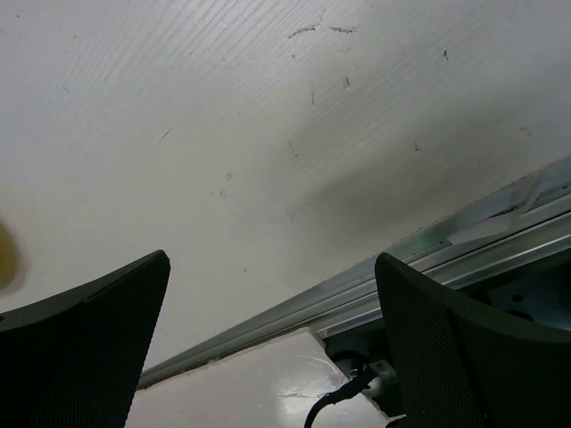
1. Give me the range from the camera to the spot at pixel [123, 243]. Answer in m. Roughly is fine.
0.28 metres
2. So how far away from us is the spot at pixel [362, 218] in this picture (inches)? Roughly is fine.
9 inches
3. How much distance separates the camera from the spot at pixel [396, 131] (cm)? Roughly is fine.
19 centimetres
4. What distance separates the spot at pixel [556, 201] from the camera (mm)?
201 millimetres
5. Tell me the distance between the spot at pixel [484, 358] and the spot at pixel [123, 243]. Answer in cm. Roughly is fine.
27 centimetres
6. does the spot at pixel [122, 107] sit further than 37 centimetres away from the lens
no
